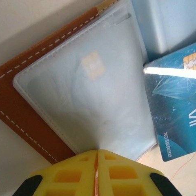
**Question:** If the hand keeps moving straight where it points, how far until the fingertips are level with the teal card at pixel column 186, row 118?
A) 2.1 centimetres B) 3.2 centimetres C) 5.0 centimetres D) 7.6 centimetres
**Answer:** A) 2.1 centimetres

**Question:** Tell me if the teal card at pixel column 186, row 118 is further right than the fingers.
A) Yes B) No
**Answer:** A) Yes

